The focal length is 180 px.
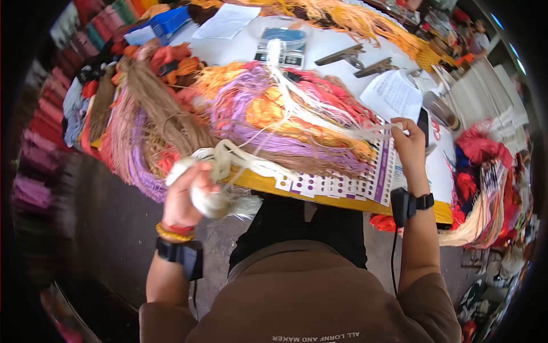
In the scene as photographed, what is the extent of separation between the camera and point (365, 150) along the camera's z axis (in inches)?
15.22

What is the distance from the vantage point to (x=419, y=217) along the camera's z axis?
22.8 centimetres

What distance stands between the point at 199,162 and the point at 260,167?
0.15m

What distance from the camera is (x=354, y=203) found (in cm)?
37.3

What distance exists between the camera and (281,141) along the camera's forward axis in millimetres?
383

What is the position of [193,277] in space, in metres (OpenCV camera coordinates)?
(-0.134, 0.168, 0.227)

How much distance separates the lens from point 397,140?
0.837 feet

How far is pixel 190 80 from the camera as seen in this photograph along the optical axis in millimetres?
409

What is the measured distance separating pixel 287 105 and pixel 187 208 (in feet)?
0.96

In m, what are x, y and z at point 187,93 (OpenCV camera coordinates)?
(-0.248, -0.224, 0.406)

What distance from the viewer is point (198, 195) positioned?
0.25 metres

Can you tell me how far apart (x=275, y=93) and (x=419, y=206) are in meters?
0.38

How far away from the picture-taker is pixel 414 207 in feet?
0.77

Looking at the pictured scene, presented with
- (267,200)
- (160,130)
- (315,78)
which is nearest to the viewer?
(160,130)

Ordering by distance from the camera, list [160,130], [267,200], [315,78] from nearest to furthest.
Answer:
[160,130] < [315,78] < [267,200]

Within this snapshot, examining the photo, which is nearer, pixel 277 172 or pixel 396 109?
pixel 277 172

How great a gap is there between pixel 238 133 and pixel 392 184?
41.0cm

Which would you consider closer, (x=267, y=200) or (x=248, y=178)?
(x=248, y=178)

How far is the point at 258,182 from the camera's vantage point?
1.232 ft

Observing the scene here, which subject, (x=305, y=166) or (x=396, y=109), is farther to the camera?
(x=396, y=109)

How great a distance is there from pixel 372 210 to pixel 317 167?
174mm

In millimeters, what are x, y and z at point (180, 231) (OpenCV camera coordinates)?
(-152, 92, 240)

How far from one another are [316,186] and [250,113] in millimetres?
221
